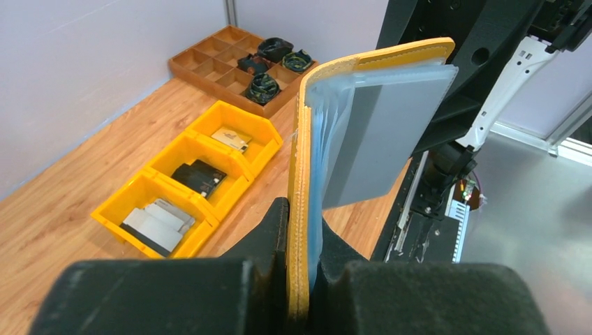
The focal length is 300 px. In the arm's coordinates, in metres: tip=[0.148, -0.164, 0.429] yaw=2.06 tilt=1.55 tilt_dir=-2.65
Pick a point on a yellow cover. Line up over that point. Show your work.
Yellow cover: pixel (422, 50)
Going straight down, the gripper lands at: (299, 208)
Error right in the image ≈ 0.047 m
Error up in the image ≈ 0.035 m
Image right, in the arm's axes = (cos(yaw), sin(yaw)) = (cos(2.06), sin(2.06)) = (-0.470, 0.883)
Image up, in the arm's axes = (-sin(yaw), cos(yaw)) = (-0.883, -0.470)
Move = error right × image right + error up × image up = 0.047 × (-0.470, 0.883) + 0.035 × (-0.883, -0.470) = (-0.053, 0.025) m
Target = tip + move = (0.148, -0.164) + (-0.053, 0.025) = (0.095, -0.139) m
Distance to move = √((-0.053)² + 0.025²) = 0.059 m
Lined up before the move (within 0.02 m)? 0.059 ≥ 0.02, so no
